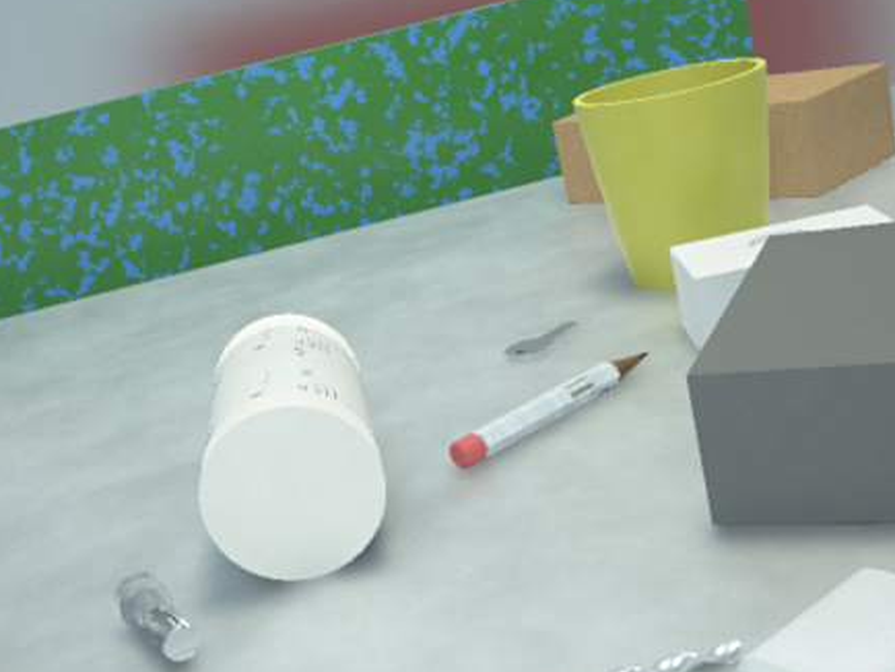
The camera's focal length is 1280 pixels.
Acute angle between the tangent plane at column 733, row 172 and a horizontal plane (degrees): 82
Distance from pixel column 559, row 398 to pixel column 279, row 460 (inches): 5
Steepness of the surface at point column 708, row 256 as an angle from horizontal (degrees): 0
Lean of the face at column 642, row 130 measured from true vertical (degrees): 6
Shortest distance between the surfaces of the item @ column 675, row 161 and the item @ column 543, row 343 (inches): 2
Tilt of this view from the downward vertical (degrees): 74
